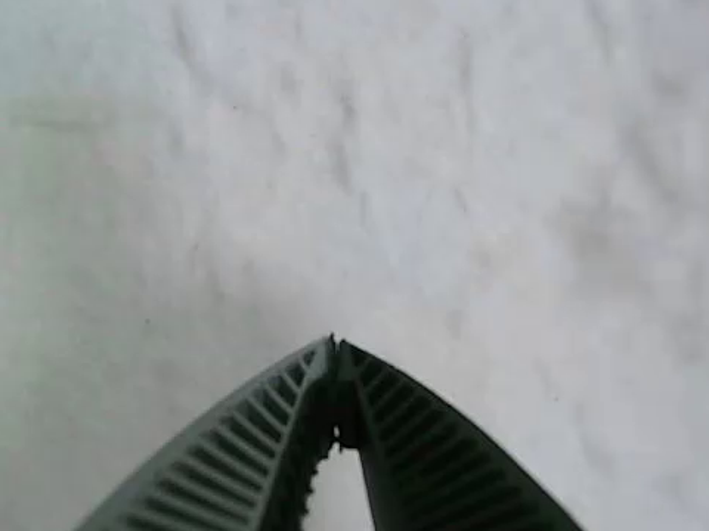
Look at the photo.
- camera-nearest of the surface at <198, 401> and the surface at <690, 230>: the surface at <690, 230>
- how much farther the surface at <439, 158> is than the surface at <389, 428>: 4.1 cm
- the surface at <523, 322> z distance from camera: 14.3 cm
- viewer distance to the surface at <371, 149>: 14.9 cm
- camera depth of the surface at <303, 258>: 15.3 cm
